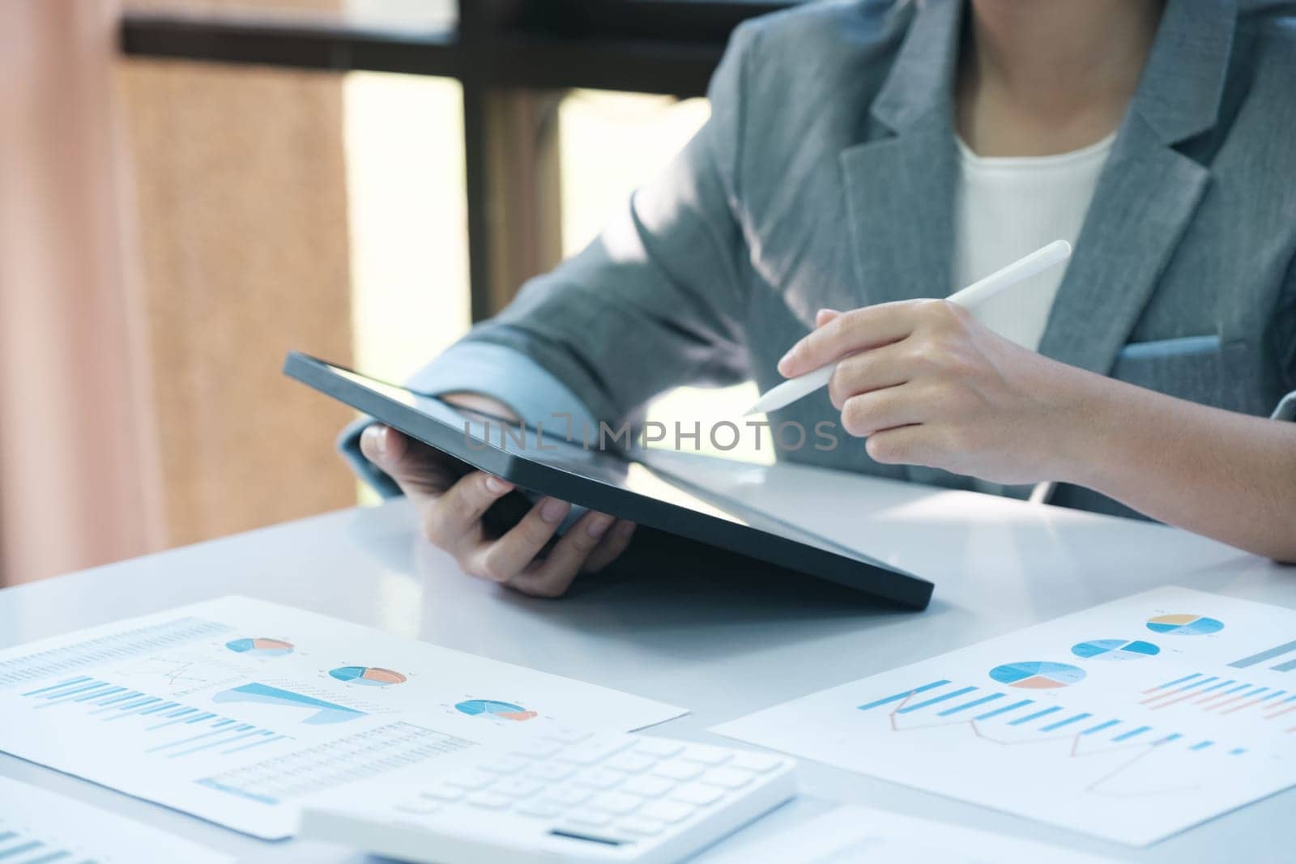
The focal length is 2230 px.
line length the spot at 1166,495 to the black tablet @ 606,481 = 22 cm
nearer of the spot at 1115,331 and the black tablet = the black tablet
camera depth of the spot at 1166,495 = 87 cm
